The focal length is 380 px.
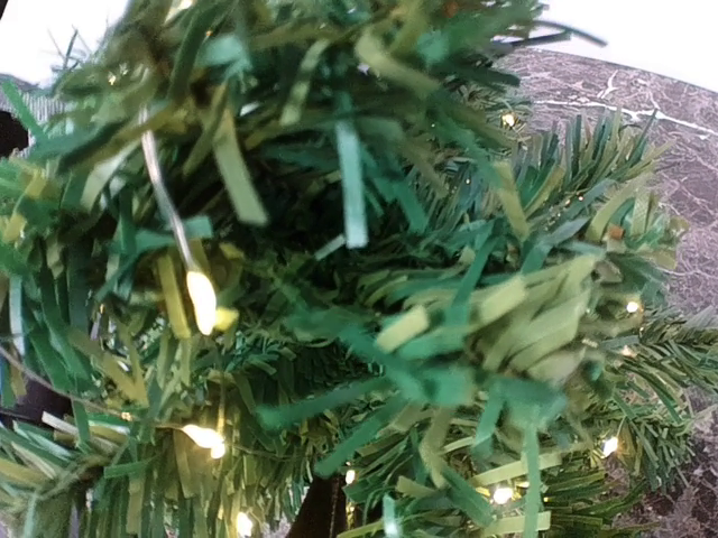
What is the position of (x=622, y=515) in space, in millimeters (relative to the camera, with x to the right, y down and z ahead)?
(150, 135, 144)

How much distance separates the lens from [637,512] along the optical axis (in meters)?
0.14

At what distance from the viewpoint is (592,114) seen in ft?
1.05

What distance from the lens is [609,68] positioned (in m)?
0.35

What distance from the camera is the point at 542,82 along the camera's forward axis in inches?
15.18

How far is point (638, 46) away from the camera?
326mm

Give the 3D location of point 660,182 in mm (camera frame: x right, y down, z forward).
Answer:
(261, -74, 244)

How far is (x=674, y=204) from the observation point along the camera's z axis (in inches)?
8.94

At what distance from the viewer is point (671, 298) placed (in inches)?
7.69

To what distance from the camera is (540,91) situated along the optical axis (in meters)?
0.38

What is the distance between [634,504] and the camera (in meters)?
0.14
